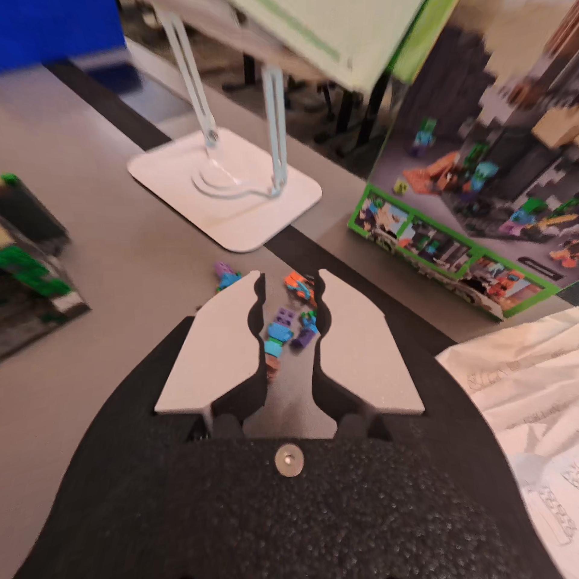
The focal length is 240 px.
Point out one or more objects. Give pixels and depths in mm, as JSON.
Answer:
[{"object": "green-edged toy box", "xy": [470, 204], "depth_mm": 206}, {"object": "brick build", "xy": [28, 266], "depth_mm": 174}]

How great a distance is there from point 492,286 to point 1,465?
40.7 centimetres

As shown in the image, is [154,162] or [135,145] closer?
[154,162]

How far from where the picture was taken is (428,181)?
0.217m

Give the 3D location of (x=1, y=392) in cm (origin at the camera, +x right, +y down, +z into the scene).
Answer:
(-21.4, 7.7, 18.0)

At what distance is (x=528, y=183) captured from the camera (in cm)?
17.6

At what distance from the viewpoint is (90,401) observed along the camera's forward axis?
0.598 feet

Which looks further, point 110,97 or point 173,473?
point 110,97

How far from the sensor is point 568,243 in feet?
0.596

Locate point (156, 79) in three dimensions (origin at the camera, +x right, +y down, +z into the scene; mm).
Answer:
(-256, -405, 469)

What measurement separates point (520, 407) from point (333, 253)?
0.198 metres

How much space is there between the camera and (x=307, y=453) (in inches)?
1.99

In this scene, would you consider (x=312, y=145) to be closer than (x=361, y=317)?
No

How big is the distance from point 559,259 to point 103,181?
0.475 m

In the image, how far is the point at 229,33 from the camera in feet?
0.520

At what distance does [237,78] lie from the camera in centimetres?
222.0

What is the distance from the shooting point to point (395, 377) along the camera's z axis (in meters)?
0.071

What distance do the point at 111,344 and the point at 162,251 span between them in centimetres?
10.4
